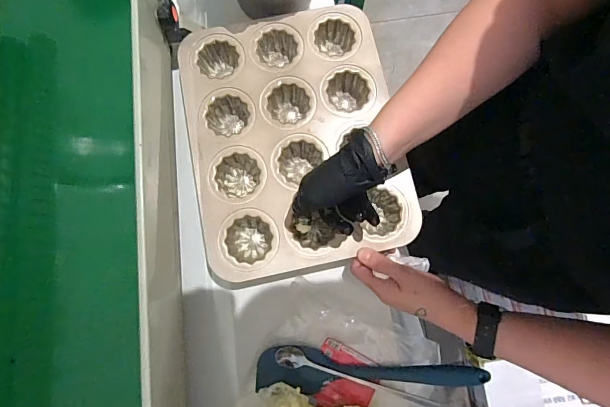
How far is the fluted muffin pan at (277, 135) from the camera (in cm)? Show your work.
Edges: (263, 20), (311, 271)
Actual size ~ 33.1 cm
Size in the image = sqrt((311 - 263)**2 + (271 - 20)**2) = 256 px
Focal length ~ 380 px
Distance = focal length * actual size / size in the image = 380 * 33.1 / 256 = 49.1 cm
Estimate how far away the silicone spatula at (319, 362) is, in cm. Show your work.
Edges: (255, 373), (489, 373)
Actual size ~ 27.6 cm
Size in the image = 489 - 255 = 234 px
Distance = focal length * actual size / size in the image = 380 * 27.6 / 234 = 44.8 cm
